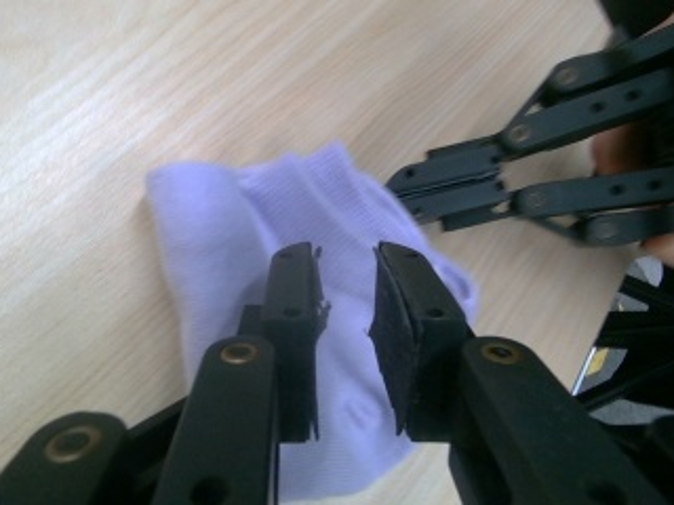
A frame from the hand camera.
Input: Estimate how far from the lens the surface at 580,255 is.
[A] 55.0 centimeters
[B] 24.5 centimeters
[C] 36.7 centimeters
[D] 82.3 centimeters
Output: [B] 24.5 centimeters
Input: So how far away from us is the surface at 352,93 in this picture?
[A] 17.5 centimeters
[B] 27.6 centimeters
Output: [A] 17.5 centimeters
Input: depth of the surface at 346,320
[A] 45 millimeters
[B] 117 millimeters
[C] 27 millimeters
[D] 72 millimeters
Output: [B] 117 millimeters
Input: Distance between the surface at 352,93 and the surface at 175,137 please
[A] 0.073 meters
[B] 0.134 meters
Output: [A] 0.073 meters
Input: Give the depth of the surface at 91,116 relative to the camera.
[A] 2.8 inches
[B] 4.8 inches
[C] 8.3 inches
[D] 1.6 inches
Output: [B] 4.8 inches
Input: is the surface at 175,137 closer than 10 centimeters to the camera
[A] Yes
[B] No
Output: [B] No
